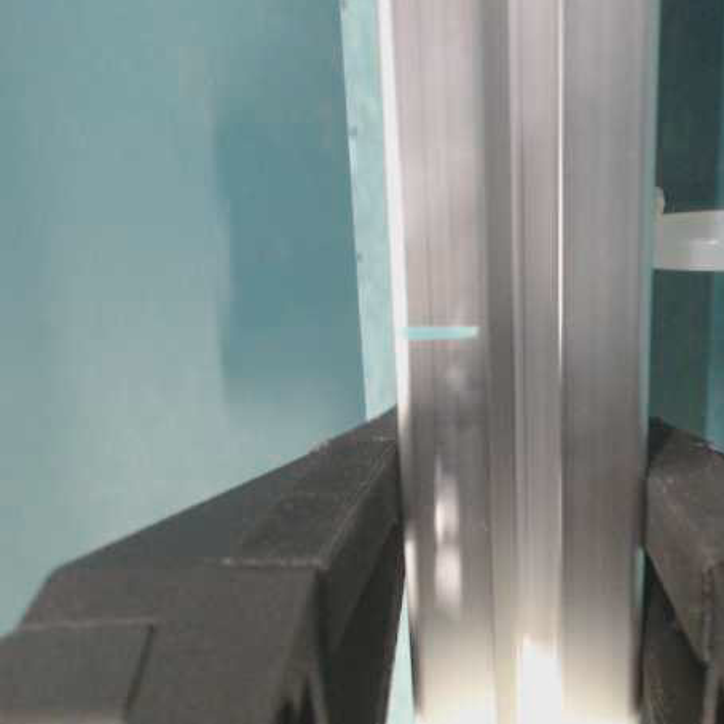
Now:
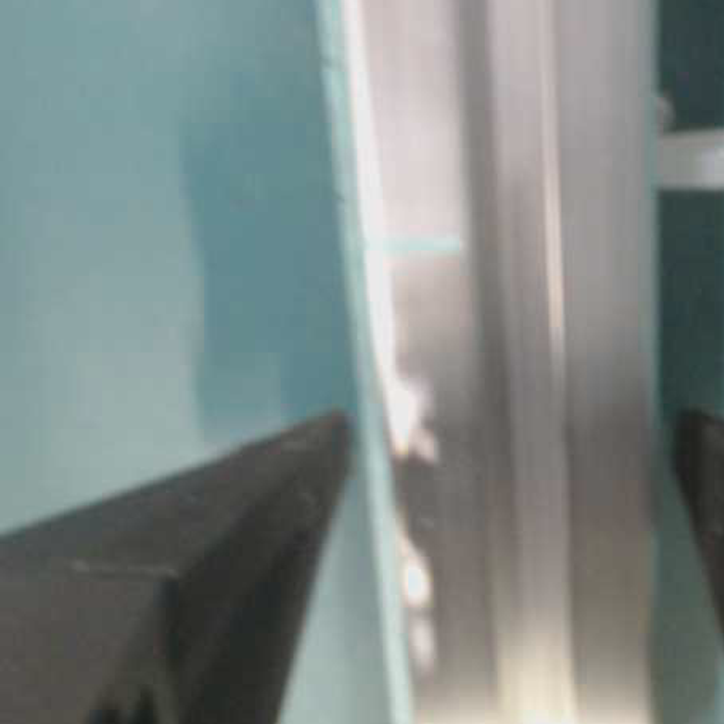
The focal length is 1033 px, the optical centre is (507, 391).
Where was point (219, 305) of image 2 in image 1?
[249, 348]
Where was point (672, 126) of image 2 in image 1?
[666, 211]
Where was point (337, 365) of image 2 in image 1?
[354, 407]
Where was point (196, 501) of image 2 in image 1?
on the gripper
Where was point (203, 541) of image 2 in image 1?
on the gripper
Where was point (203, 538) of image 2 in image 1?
on the gripper
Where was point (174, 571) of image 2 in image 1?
on the gripper
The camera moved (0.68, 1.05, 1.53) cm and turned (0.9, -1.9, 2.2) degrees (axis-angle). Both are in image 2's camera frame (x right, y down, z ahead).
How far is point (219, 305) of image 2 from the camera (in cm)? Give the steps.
Same point in image 1: (249, 348)
Lens distortion: small
Corrected for the turn = (249, 348) rotated by (-0.9, 1.9, -2.2) degrees = (284, 374)
Parallax in y = 374 - 305 = 69 px
Pixels from centre = 374 - 391 = -17 px
Depth = (focal length * move down - pixels from centre * move ahead) / parallax = (1033 * 1.05 - (-17) * 1.53) / 69 = (1084.65 - (-26.01)) / 69 = 1110.66 / 69 = 16.1 cm
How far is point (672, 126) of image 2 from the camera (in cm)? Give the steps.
Same point in image 1: (666, 211)
Lens distortion: small
Corrected for the turn = (666, 211) rotated by (-0.9, 1.9, -2.2) degrees = (694, 220)
Parallax in y = 220 - 126 = 94 px
Pixels from centre = 220 - 391 = -171 px
Depth = (focal length * move down - pixels from centre * move ahead) / parallax = (1033 * 1.05 - (-171) * 1.53) / 94 = (1084.65 - (-261.63)) / 94 = 1346.28 / 94 = 14.3 cm
